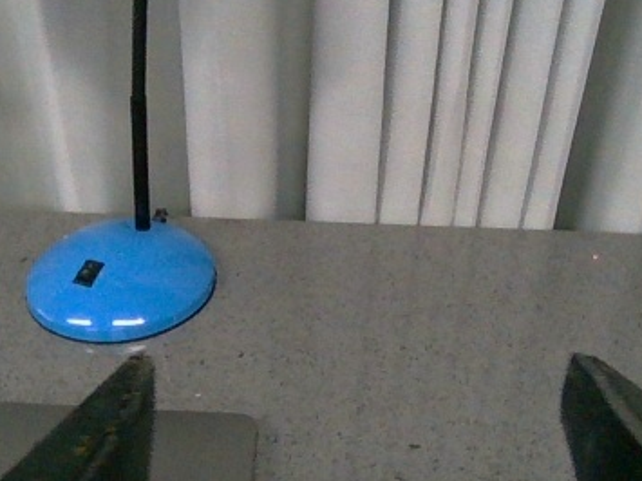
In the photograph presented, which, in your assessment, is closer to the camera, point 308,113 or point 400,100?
point 400,100

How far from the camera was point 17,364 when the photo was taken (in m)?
0.468

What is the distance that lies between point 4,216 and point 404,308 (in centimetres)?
35.9

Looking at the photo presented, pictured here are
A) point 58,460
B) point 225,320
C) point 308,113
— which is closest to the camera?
point 58,460

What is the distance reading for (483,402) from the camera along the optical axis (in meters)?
0.458

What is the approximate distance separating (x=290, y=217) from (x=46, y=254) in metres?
0.221

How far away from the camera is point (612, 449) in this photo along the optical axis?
9.1cm

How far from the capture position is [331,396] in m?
0.456

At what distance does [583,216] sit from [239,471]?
41.0 centimetres

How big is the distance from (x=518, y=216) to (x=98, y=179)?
1.201 ft

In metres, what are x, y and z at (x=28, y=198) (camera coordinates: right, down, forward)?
(-0.275, -0.040, 0.663)

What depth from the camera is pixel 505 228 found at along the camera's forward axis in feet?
2.083

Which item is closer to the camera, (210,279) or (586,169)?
(210,279)

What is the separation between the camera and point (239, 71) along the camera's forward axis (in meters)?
0.552

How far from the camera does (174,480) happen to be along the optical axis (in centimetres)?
38.7

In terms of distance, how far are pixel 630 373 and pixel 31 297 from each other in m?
0.417

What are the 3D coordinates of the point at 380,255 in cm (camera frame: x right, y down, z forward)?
(4.8, 1.2, 59.2)

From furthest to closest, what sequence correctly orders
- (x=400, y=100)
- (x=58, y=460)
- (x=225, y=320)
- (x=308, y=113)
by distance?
(x=308, y=113) > (x=400, y=100) > (x=225, y=320) > (x=58, y=460)

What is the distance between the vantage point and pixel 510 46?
54.1 cm

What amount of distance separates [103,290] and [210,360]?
0.093 m

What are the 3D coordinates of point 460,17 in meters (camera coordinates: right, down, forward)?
(0.101, -0.162, 0.521)

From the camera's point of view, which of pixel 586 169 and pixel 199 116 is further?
pixel 586 169

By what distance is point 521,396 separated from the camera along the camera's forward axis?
464mm
